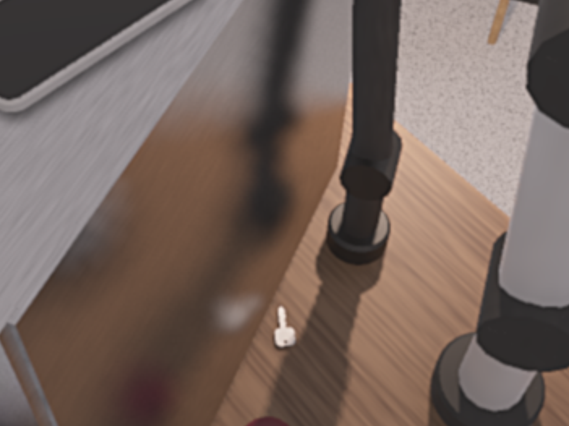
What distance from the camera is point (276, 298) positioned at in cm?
90.8

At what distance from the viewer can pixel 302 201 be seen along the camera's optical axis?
2.876 ft

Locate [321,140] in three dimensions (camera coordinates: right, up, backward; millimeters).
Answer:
(38, 75, -862)

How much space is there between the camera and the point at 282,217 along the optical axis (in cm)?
81.0

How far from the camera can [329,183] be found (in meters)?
1.002

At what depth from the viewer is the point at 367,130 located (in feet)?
2.549

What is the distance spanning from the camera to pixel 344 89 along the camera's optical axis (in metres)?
0.887

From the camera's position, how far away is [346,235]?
3.007 ft

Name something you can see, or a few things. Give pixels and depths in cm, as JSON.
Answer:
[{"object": "phone", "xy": [68, 18], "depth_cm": 45.5}]

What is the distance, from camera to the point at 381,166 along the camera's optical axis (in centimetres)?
80.8

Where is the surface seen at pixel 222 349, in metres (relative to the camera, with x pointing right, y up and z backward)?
(-0.054, -0.119, -0.757)
